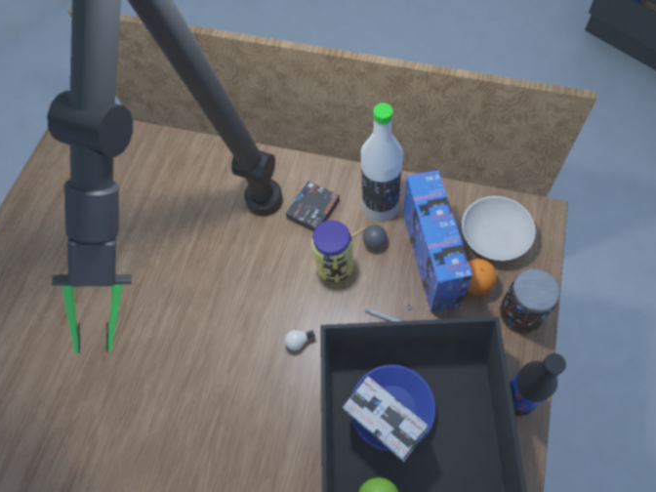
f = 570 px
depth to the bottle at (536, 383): 84.0cm.
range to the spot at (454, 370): 102.5cm.
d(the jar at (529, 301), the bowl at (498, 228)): 23.3cm.
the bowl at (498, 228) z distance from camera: 114.8cm.
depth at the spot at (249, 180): 111.4cm.
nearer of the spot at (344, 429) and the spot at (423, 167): The spot at (344, 429).
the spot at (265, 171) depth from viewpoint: 107.8cm.
